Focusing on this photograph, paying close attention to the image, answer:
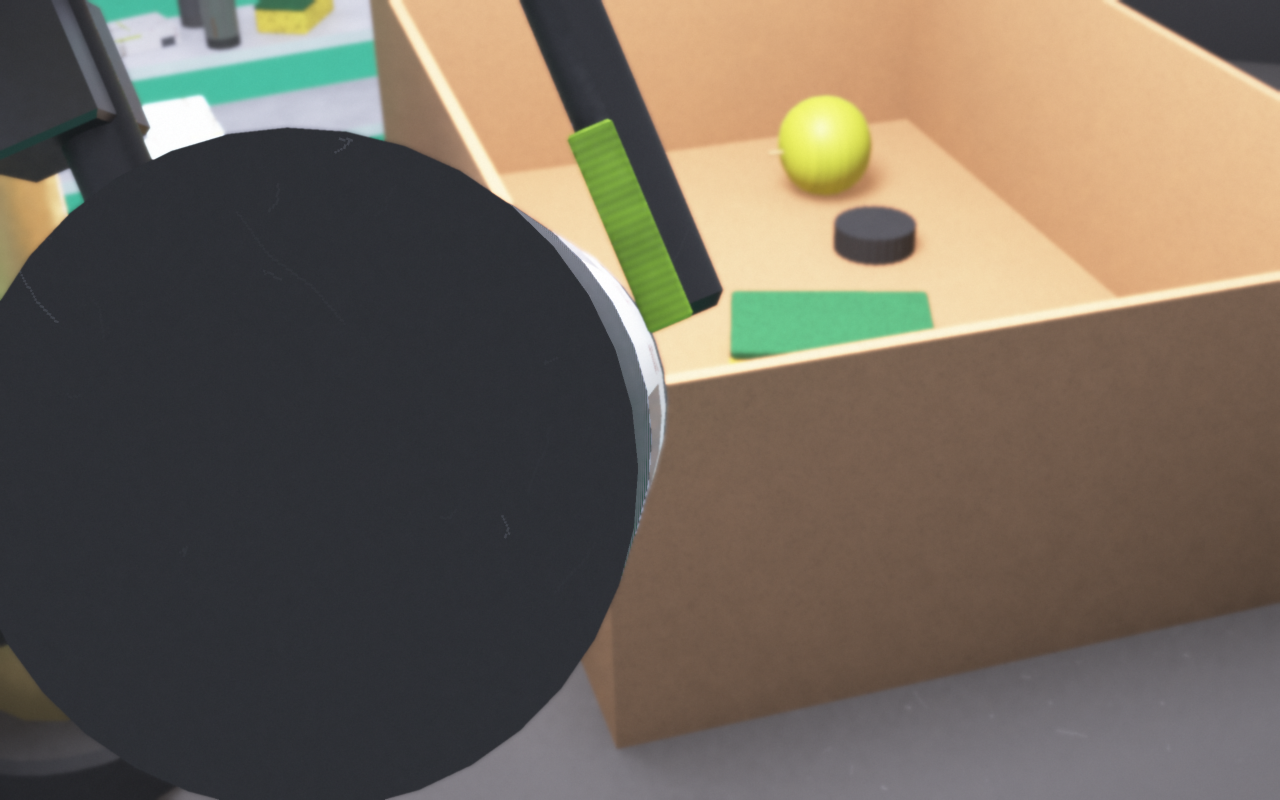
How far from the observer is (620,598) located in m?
0.649

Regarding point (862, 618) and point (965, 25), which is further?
point (965, 25)

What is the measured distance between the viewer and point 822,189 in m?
1.128

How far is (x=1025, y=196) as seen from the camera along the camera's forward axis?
3.618ft

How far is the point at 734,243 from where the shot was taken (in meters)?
1.089

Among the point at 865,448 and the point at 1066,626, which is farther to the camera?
the point at 1066,626

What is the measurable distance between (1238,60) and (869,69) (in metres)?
0.344

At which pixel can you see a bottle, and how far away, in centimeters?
(314, 465), 14.6 centimeters

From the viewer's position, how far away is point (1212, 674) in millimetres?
719

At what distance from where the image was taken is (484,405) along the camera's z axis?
0.476 feet

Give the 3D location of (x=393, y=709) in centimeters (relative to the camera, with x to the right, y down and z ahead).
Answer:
(-2.2, 2.7, 14.7)

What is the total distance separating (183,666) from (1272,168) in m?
0.795

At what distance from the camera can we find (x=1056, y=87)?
103.9 cm

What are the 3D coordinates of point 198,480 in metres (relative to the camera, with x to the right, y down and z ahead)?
(-0.039, 0.007, 0.146)

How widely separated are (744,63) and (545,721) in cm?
64.0

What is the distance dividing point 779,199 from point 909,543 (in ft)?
1.668

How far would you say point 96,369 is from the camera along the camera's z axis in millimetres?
146

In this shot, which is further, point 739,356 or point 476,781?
point 739,356
